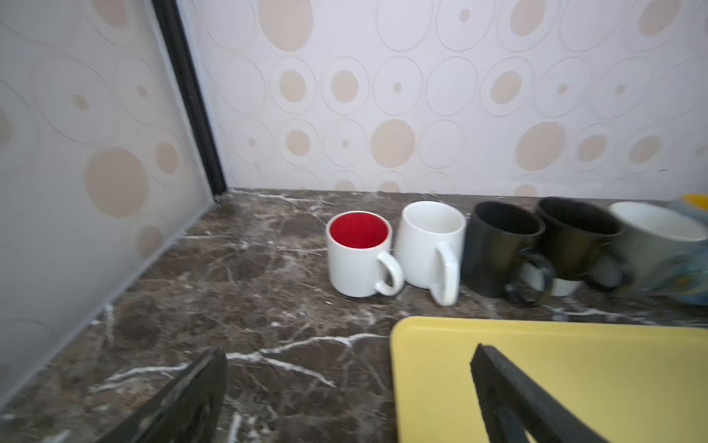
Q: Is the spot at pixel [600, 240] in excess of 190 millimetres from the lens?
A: Yes
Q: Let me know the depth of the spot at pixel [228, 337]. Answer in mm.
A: 296
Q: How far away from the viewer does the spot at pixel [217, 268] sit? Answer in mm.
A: 395
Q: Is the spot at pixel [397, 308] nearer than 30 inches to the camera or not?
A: Yes
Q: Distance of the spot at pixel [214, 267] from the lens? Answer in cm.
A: 39.7
